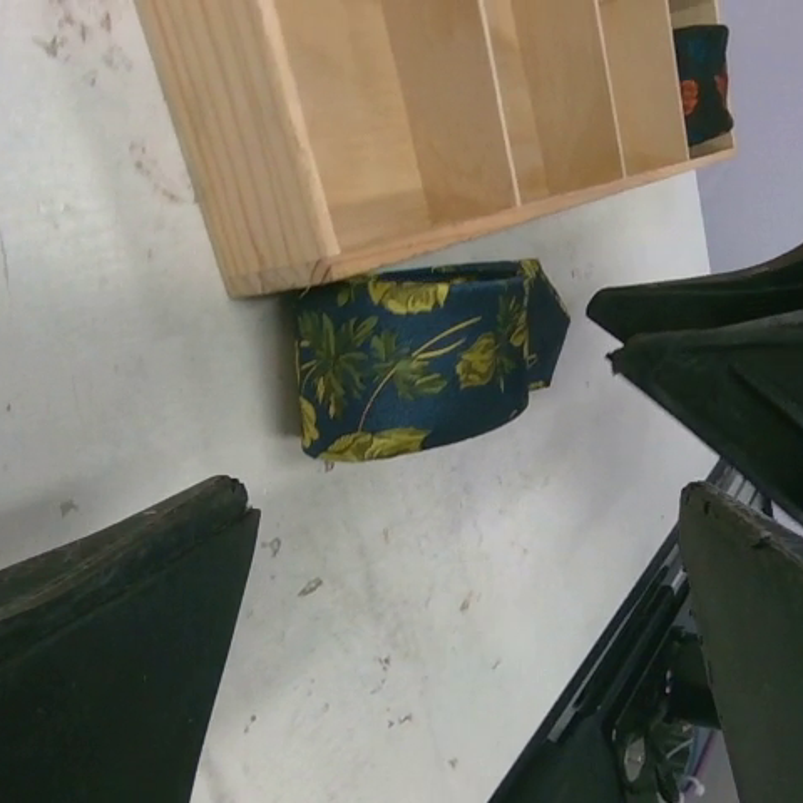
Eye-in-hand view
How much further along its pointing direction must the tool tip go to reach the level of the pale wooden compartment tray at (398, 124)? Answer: About 202 mm
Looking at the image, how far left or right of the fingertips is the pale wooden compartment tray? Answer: 34 mm left
